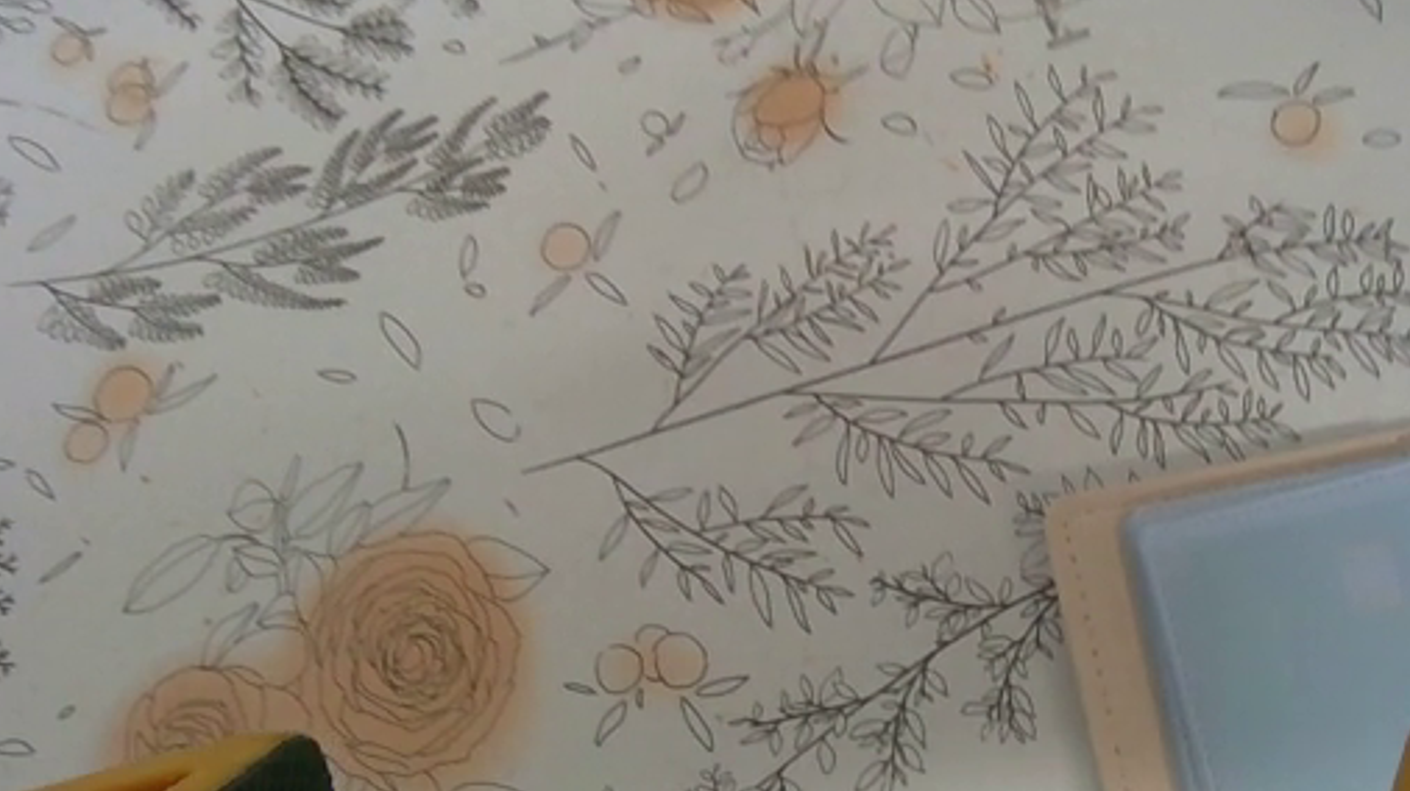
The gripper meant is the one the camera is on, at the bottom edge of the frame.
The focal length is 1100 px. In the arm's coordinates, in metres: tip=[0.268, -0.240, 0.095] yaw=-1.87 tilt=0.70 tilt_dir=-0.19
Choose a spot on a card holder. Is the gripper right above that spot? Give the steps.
Card holder: pixel (1327, 611)
Where the gripper would land: (911, 719)
Offset right in the image ≈ 0.067 m
Offset up in the image ≈ 0.016 m
Image right, in the arm's axes = (cos(yaw), sin(yaw)) = (cos(-1.87), sin(-1.87)) = (-0.295, -0.956)
Image up, in the arm's axes = (-sin(yaw), cos(yaw)) = (0.956, -0.295)
Move = offset right · image right + offset up · image up = 0.067 · (-0.295, -0.956) + 0.016 · (0.956, -0.295) = (-0.004, -0.069) m
Target = tip + move = (0.268, -0.240) + (-0.004, -0.069) = (0.264, -0.309) m
Distance to move = √((-0.004)² + (-0.069)²) = 0.069 m
Lined up (within 0.02 m)? 0.069 ≥ 0.02, so no
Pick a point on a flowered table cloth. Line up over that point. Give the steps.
Flowered table cloth: pixel (597, 179)
Where the gripper would land: (911, 719)
Offset right in the image ≈ -0.055 m
Offset up in the image ≈ 0.097 m
Image right, in the arm's axes = (cos(yaw), sin(yaw)) = (cos(-1.87), sin(-1.87)) = (-0.295, -0.956)
Image up, in the arm's axes = (-sin(yaw), cos(yaw)) = (0.956, -0.295)
Move = offset right · image right + offset up · image up = -0.055 · (-0.295, -0.956) + 0.097 · (0.956, -0.295) = (0.109, 0.024) m
Target = tip + move = (0.268, -0.240) + (0.109, 0.024) = (0.377, -0.216) m
Distance to move = √(0.109² + 0.024²) = 0.112 m
Lined up already (within 0.02 m)? 0.112 ≥ 0.02, so no
